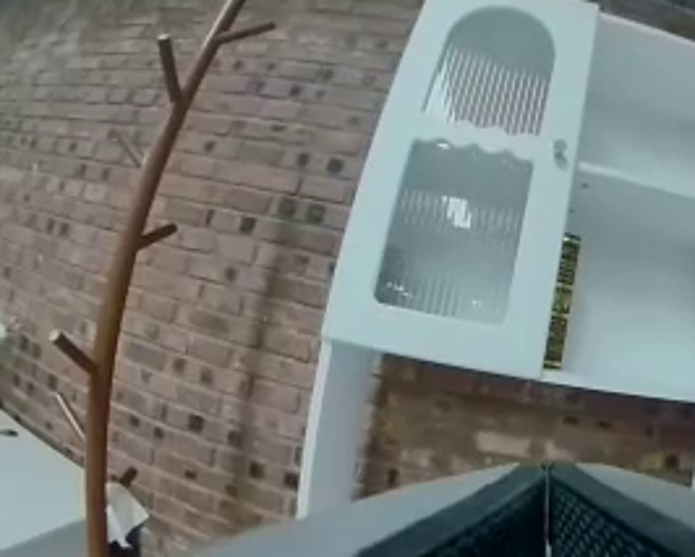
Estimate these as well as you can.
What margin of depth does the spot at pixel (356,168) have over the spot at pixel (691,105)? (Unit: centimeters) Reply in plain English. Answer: 37.0 cm farther.
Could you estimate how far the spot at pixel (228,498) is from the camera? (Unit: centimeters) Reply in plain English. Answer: That's 93.4 cm.
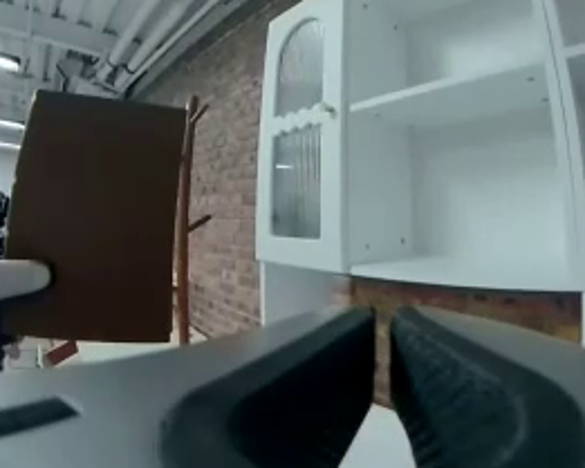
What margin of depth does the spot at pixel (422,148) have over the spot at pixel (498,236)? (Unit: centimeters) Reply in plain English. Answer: 12.6 cm farther.
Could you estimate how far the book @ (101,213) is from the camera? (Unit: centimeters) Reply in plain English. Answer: That's 31.1 cm.
